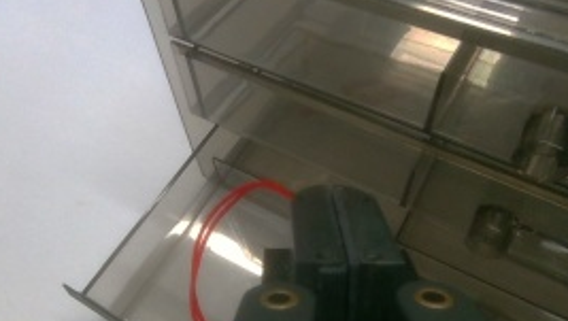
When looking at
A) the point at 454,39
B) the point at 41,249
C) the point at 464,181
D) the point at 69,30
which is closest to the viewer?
the point at 454,39

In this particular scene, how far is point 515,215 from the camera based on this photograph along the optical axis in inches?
4.37

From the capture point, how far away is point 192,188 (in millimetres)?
175

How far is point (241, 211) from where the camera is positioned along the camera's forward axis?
18.1 centimetres

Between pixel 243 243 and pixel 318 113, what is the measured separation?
0.07 meters

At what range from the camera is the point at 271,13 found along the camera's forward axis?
11.1 cm

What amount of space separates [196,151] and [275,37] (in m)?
0.06

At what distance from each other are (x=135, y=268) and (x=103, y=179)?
0.05 m

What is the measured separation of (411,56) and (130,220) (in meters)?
0.13

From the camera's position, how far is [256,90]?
13.5 cm

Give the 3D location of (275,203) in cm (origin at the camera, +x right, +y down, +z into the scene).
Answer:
(-0.3, 1.7, 18.1)

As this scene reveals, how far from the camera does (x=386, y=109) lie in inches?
4.43

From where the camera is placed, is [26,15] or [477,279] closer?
[477,279]

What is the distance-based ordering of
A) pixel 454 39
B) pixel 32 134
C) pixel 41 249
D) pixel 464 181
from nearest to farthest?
1. pixel 454 39
2. pixel 464 181
3. pixel 41 249
4. pixel 32 134

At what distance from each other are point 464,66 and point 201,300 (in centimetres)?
11.6

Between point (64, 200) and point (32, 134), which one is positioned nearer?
point (64, 200)

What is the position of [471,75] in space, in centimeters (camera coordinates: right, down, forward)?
(3.7, -1.7, 9.2)

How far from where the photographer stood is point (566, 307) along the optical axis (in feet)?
0.49

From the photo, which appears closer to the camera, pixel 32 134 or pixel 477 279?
pixel 477 279

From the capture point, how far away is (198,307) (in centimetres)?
15.8

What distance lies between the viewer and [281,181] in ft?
0.61

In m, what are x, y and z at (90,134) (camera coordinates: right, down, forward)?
(-0.088, -0.011, 0.211)
